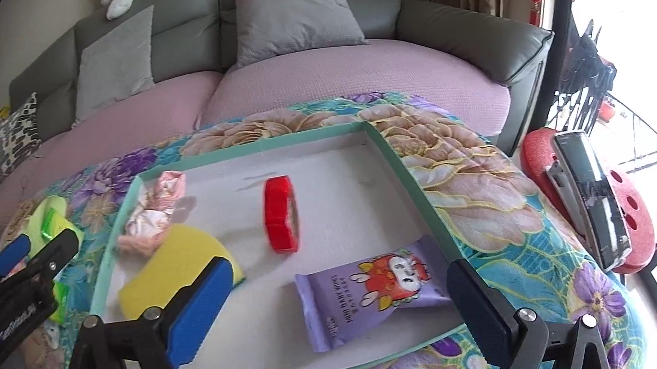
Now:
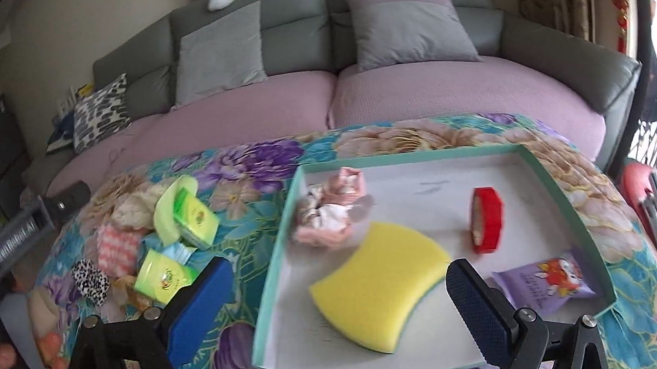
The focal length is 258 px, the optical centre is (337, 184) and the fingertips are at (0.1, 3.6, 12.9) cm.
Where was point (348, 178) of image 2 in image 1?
[168, 182]
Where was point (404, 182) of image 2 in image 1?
[230, 179]
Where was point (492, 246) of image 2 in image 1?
[287, 245]
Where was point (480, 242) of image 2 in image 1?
[270, 241]
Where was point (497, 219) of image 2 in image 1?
[280, 214]
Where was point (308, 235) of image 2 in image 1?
[125, 242]
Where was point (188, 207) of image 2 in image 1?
[55, 226]
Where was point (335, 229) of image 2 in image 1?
[149, 235]
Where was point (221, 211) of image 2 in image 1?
[87, 227]
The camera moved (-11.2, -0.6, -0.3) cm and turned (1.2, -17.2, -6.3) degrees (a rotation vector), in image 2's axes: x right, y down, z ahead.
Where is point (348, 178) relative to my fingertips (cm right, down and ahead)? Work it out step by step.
Same point in image 1: (168, 182)
Lens distortion: too large to triangulate
Depth ≈ 27.0 cm
Right of the camera = (x - centre x) · depth / focal length = (348 - 337) · 27.0 / 258 = 1.2 cm
Down from the camera = (y - centre y) · depth / focal length = (178 - 184) · 27.0 / 258 = -0.6 cm
Offset = (right, down, depth) - fingertips = (1.2, -0.6, 27.0) - (0.1, 3.6, 12.9) = (1.1, -4.2, 14.1) cm
Would closing now pinch that exact spot? no
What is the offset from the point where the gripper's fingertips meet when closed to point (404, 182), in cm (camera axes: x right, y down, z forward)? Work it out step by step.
Same point in image 1: (230, 179)
Lens distortion: too large to triangulate
Depth ≈ 29.3 cm
Right of the camera ≈ 7.8 cm
Down from the camera ≈ -0.2 cm
Offset = (right, down, depth) - fingertips = (7.8, -0.2, 29.3) - (0.1, 3.6, 12.9) = (7.7, -3.8, 16.4) cm
Would closing now pinch that exact spot? no
